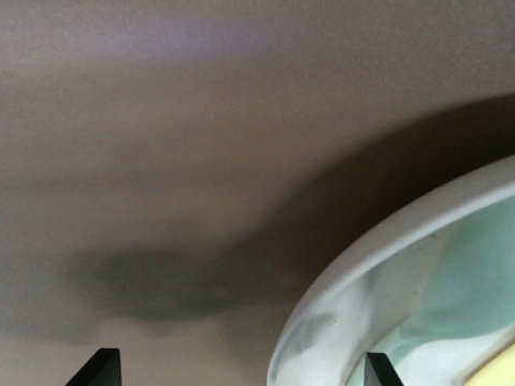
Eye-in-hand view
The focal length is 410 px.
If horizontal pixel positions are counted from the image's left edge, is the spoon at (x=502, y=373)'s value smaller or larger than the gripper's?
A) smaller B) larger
B) larger
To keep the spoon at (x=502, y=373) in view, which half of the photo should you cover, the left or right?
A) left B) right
A) left
